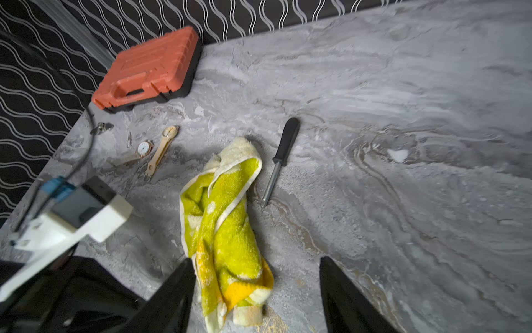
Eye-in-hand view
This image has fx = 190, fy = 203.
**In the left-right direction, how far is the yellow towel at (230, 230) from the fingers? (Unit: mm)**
35 millimeters left

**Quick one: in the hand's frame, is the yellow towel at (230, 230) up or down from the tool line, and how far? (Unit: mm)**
82 millimeters down

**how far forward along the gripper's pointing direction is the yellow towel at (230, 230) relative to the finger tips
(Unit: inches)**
4.2 inches

